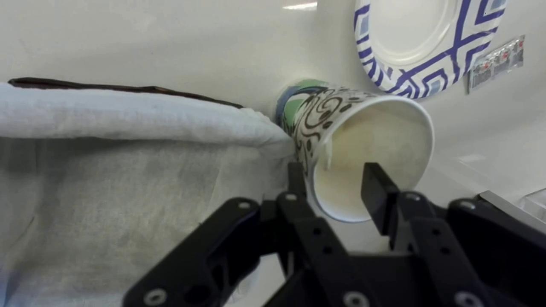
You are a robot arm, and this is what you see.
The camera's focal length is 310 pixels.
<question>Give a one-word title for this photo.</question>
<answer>Tabletop</answer>
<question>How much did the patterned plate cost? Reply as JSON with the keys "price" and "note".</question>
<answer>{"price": null, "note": "The photo can't show what the plate cost."}</answer>
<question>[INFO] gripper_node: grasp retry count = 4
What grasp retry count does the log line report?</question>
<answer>The log line reports a grasp retry count of 4.</answer>
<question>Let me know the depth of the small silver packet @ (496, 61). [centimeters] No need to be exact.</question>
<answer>34</answer>
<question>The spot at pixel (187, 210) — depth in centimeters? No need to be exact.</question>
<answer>27</answer>
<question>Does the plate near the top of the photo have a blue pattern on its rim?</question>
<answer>Yes, its rim has a blue geometric pattern.</answer>
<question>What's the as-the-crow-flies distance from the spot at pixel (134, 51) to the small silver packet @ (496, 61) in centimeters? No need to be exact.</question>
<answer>36</answer>
